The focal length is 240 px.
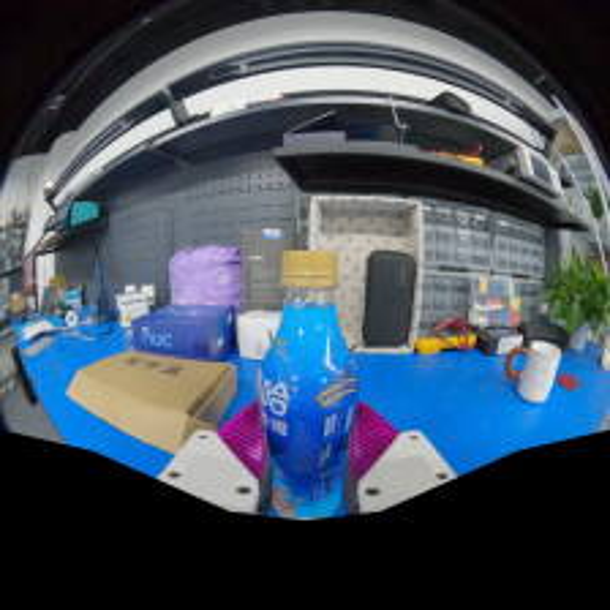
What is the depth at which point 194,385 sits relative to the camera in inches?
10.72

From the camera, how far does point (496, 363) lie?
15.77 inches

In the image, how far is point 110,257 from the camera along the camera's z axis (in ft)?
3.039

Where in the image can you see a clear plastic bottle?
[309,390]

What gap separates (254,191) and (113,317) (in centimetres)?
85.0

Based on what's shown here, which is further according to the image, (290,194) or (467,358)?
(290,194)

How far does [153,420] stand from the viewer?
0.687 feet

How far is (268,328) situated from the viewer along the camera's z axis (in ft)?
1.588

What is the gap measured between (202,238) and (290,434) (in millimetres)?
860

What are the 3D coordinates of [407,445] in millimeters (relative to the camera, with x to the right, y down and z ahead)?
(43, 60, 81)

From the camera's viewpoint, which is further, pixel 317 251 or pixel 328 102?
pixel 328 102

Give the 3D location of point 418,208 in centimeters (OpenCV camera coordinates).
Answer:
(24.5, -20.9, 45.2)

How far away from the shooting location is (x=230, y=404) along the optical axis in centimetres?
33.5

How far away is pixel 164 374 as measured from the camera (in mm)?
287

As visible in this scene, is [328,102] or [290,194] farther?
[290,194]

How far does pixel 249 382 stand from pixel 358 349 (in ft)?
0.850

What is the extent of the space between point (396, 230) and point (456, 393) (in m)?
0.395

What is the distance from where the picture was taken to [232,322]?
55.4 centimetres
